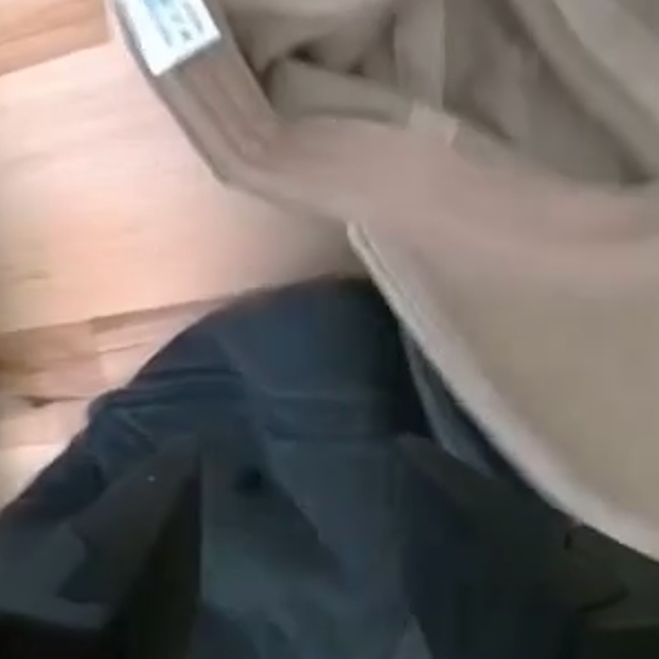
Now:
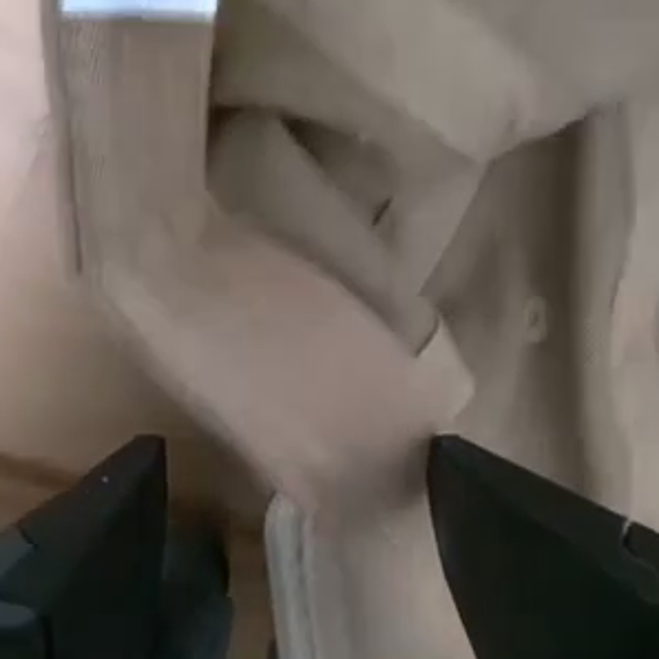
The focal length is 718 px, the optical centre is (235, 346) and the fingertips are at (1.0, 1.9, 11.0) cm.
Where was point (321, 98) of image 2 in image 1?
[292, 44]
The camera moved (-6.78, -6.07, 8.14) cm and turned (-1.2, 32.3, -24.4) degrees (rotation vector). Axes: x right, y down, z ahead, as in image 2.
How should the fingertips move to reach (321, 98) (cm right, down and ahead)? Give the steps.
Same point in image 1: (292, 44)
Lens distortion: small
With the camera's turn undone = (292, 44) rotated by (1.2, -32.3, 24.4) degrees = (14, -31)
Shift in x = 14 - 321 = -307 px
Pixels from centre = 14 - 235 = -221 px
Depth = (focal length * move right - pixels from centre * move ahead) / shift = (718 * (-6.78) - (-221) * 8.14) / (-307) = (-4868.04 - (-1798.94)) / (-307) = -3069.1 / (-307) = 10.0 cm
Right of the camera = (x - centre x) * depth / focal length = (321 - 235) * 10.0 / 718 = 1.2 cm
Down from the camera = (y - centre y) * depth / focal length = (98 - 346) * 10.0 / 718 = -3.5 cm
From the fingertips = (right, down, depth) - fingertips = (1.2, -3.5, 10.0) - (1.0, 1.9, 11.0) = (0.2, -5.4, -1.0) cm
If I closed now, would that point be between the fingertips? no
